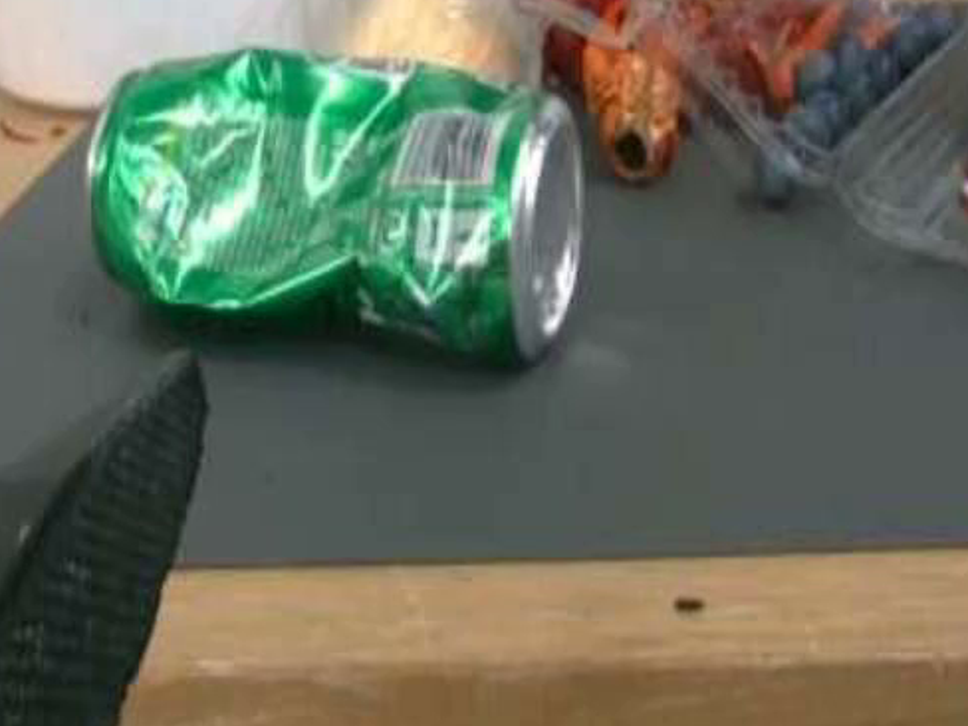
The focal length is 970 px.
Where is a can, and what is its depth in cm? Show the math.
Pixel: (342, 199)
Endpoints: (90, 155), (582, 233)
Size in the image = sqrt((582 - 90)**2 + (233 - 155)**2) = 498 px
Physical size ~ 14.5 cm
Depth = focal length * physical size / size in the image = 970 * 14.5 / 498 = 28.2 cm
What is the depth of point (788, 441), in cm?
24.2
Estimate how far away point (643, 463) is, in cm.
23.8
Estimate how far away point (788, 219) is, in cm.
34.1
